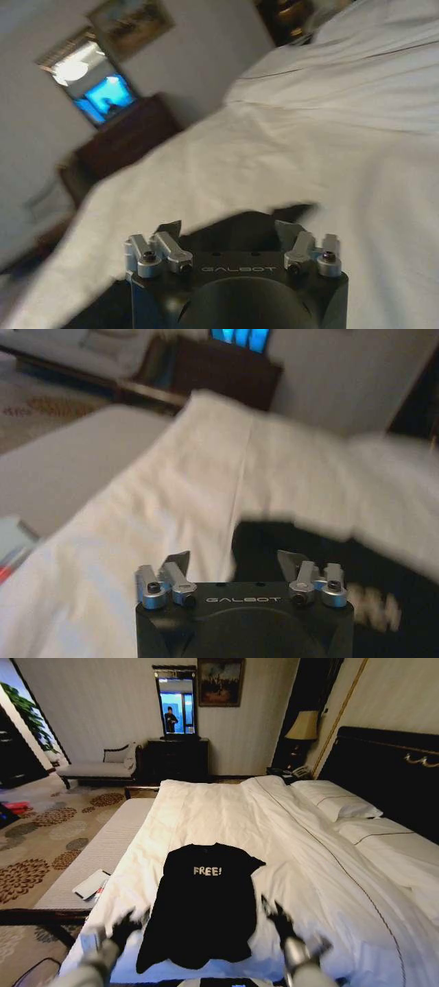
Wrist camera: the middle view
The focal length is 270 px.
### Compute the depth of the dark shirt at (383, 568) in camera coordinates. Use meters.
0.575 m.

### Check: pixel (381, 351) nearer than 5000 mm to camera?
Yes.

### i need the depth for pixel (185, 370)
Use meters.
2.924 m.

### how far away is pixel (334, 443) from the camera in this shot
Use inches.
50.8 in.

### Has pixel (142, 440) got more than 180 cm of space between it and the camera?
No.

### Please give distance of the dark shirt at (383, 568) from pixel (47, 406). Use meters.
2.734 m.

